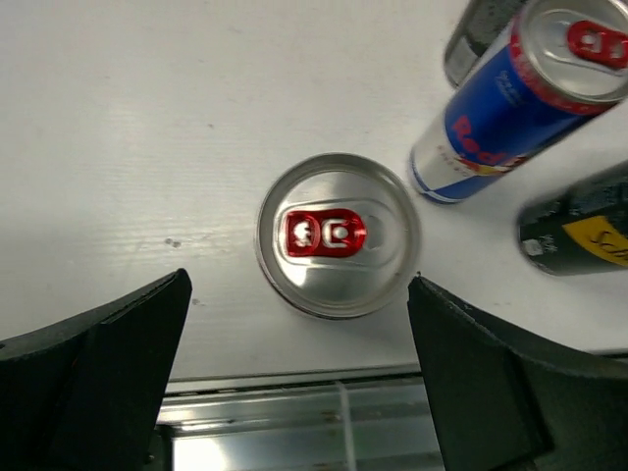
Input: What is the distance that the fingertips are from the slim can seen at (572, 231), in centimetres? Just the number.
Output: 16.2
